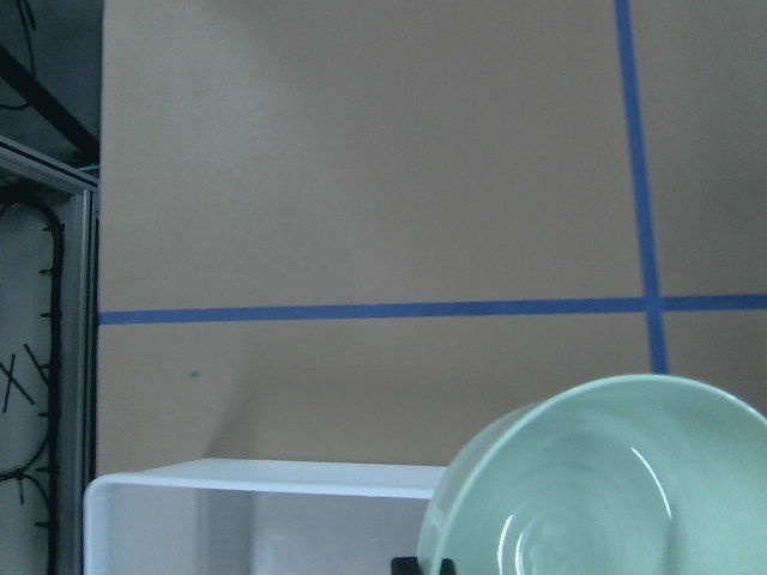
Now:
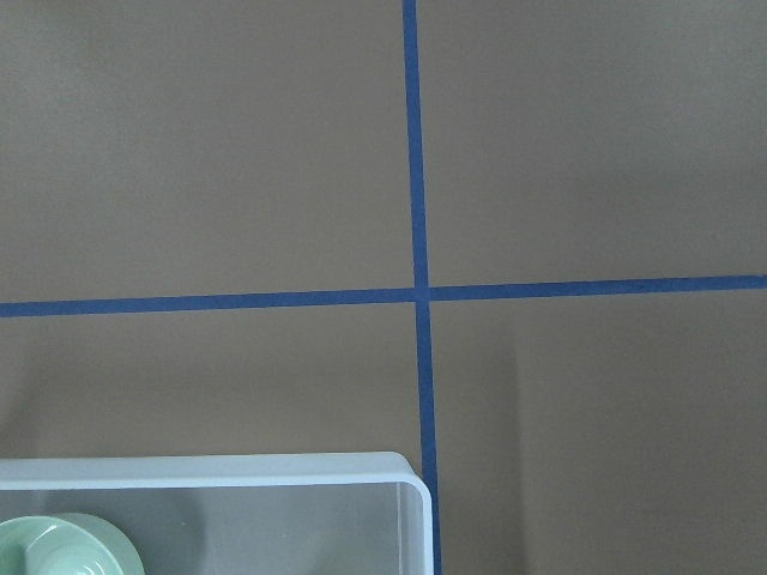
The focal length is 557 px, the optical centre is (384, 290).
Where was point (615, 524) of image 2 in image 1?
out of view
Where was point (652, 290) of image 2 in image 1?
out of view
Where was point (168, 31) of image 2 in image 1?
out of view
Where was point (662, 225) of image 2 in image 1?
out of view
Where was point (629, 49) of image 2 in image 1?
out of view
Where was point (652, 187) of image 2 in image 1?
out of view
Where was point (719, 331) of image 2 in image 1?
out of view
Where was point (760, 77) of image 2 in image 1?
out of view
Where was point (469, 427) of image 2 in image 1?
out of view
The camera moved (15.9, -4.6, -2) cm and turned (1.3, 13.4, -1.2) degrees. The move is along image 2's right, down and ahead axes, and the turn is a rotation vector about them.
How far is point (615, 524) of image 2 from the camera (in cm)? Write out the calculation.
Match in image 1: out of view, so can't triangulate
Depth ≈ 36.8 cm
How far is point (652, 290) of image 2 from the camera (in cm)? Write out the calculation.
Match in image 1: out of view, so can't triangulate
Depth ≈ 38.1 cm
